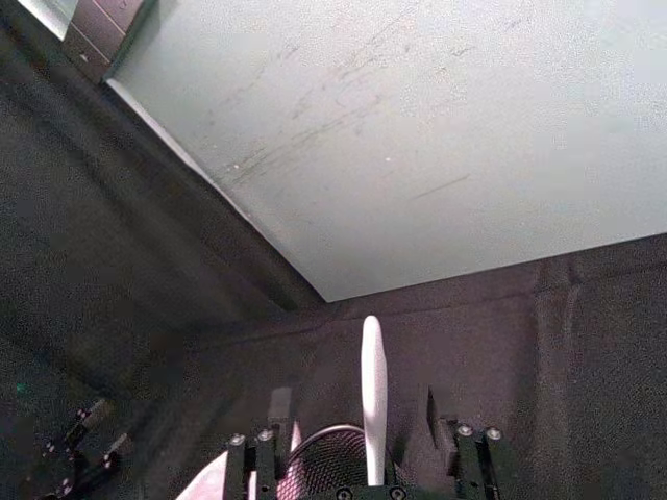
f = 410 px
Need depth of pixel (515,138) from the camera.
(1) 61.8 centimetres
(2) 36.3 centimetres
1
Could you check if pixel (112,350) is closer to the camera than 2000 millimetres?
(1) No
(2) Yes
2
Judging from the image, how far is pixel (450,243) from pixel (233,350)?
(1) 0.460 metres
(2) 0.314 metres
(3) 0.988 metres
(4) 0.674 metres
1
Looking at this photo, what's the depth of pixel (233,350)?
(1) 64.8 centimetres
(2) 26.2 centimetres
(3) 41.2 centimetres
1
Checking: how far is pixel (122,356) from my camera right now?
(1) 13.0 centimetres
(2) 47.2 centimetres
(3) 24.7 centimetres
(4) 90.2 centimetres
4
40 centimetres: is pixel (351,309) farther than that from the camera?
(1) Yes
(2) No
1
